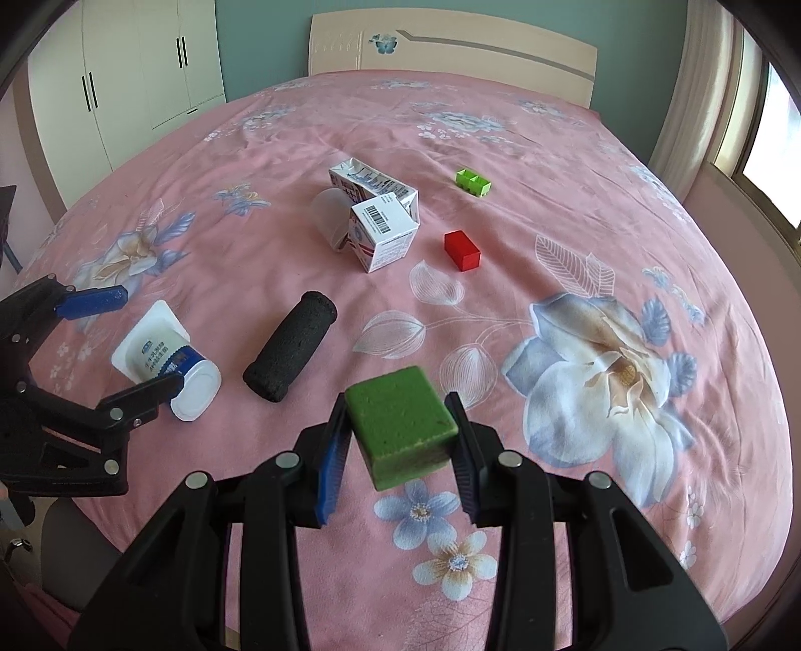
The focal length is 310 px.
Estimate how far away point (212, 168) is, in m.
0.45
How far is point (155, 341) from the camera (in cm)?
16.0
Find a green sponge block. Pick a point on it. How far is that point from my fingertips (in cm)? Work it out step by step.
Where the fingertips would meet: at (399, 412), depth ≈ 12.9 cm
Green sponge block: at (404, 430), depth ≈ 8.9 cm
Forward = object depth - fingertip depth = 8.9 - 12.9 = -4.0 cm
Right of the fingertips ≈ 0.1 cm
Down from the fingertips ≈ -0.6 cm
Total distance = sqrt(forward^2 + right^2 + down^2) = sqrt((-4.0)^2 + 0.1^2 + (-0.6)^2) = 4.0 cm
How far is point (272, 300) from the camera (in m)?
0.26
